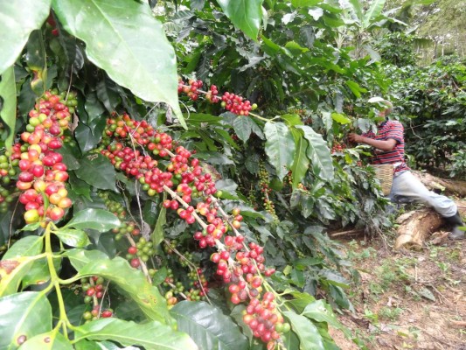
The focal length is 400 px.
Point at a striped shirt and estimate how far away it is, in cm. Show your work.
Location: (396, 151)
Opposite edges: (385, 121), (396, 171)
Span in the image = √((396 − 385)² + (171 − 121)²) = 51 px
Actual span ≈ 54.6 cm
Distance = focal length × actual span / span in the image = 400 × 54.6 / 51 = 428.2 cm
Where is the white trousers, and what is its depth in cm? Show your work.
Location: (420, 194)
Opposite edges: (392, 182), (456, 211)
Span in the image = √((456 − 392)² + (211 − 182)²) = 70 px
Actual span ≈ 75.7 cm
Distance = focal length × actual span / span in the image = 400 × 75.7 / 70 = 432.6 cm
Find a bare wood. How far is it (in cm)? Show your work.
Location: (416, 227)
Opposite edges: (395, 244), (436, 213)
Span in the image = √((436 − 395)² + (244 − 213)²) = 51 px
Actual span ≈ 54.5 cm
Distance = focal length × actual span / span in the image = 400 × 54.5 / 51 = 427.5 cm
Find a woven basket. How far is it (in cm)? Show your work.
Location: (385, 177)
Opposite edges: (382, 164), (388, 194)
Span in the image = √((388 − 382)² + (194 − 164)²) = 31 px
Actual span ≈ 31.6 cm
Distance = focal length × actual span / span in the image = 400 × 31.6 / 31 = 407.7 cm
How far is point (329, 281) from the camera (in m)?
2.62
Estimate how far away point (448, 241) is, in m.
4.14
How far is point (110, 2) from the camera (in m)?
1.29
